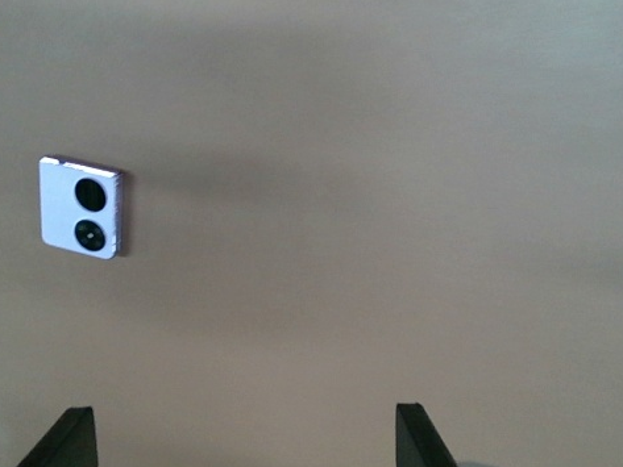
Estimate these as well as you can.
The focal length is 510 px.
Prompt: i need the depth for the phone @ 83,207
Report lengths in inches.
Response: Around 17.3 inches

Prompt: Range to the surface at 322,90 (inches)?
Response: Around 15.3 inches

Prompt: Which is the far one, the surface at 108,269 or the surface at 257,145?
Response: The surface at 108,269

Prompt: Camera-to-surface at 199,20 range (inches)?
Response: Around 15.0 inches

